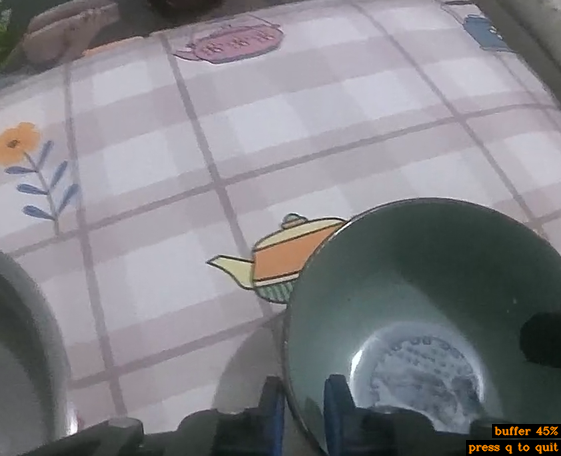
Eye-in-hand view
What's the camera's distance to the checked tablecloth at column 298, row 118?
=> 285mm.
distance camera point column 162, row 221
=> 246mm.
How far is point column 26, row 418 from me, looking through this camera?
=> 187mm.
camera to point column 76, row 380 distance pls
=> 200mm.
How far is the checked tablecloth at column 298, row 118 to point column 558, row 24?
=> 218mm.
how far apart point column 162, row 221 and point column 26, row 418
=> 116mm.
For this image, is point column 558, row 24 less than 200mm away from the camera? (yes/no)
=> No.
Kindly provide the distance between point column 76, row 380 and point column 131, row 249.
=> 70mm.
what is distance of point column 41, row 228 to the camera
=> 245mm.
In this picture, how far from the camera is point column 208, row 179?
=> 260mm.
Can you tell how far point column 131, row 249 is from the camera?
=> 237mm.
